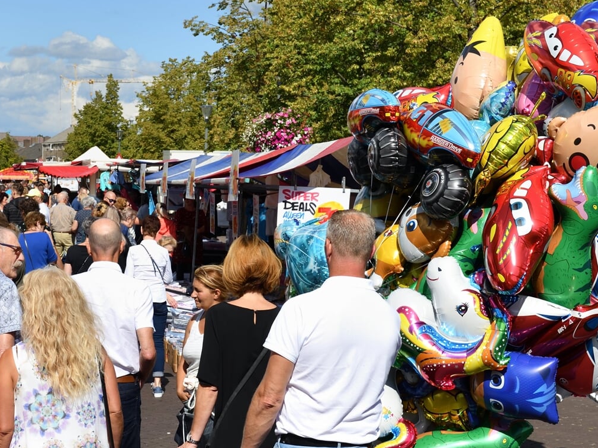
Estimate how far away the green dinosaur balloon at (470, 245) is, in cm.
609.4
